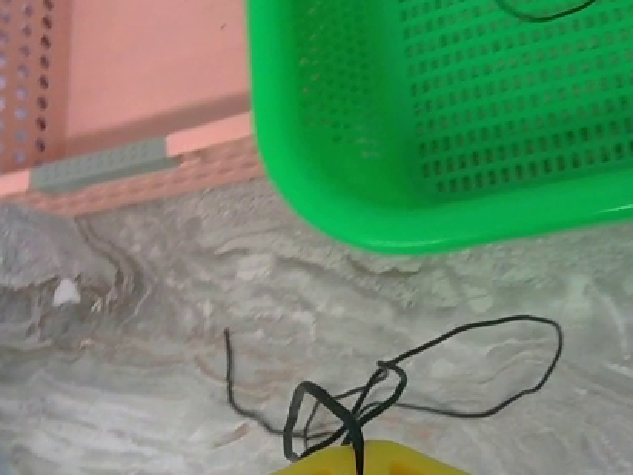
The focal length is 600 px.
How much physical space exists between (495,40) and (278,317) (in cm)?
18.6

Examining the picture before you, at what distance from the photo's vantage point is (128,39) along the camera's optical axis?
1.353ft

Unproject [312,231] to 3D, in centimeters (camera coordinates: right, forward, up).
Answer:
(-0.2, 33.1, 0.3)

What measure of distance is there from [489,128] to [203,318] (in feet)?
0.62

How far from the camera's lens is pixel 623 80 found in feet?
0.92

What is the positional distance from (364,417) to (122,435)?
0.484ft

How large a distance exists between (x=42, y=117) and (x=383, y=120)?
0.748 ft

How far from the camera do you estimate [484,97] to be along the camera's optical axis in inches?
11.95

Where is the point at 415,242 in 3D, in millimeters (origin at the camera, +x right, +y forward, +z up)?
(35, 208, -2)

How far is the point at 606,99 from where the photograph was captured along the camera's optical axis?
0.923 feet

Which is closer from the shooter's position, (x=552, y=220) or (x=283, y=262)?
(x=552, y=220)

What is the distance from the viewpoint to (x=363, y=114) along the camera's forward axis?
303 mm

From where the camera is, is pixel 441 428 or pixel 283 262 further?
pixel 283 262

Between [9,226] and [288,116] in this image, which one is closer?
[288,116]

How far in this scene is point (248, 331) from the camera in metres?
0.33

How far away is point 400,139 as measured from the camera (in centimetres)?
31.6

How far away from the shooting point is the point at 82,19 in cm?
43.2
